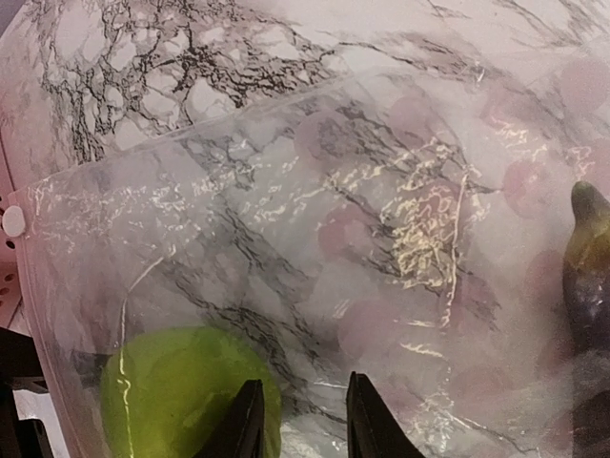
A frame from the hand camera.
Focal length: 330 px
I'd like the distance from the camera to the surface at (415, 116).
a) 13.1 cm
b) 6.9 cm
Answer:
a) 13.1 cm
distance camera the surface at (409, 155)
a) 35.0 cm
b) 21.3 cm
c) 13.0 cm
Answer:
c) 13.0 cm
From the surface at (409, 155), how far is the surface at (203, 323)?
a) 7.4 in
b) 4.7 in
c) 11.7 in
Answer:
b) 4.7 in
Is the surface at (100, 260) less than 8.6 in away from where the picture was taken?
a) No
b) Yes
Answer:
b) Yes
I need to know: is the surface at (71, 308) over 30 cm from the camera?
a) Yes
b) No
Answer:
b) No
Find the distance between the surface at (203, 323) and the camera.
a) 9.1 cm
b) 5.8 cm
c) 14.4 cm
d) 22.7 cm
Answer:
c) 14.4 cm
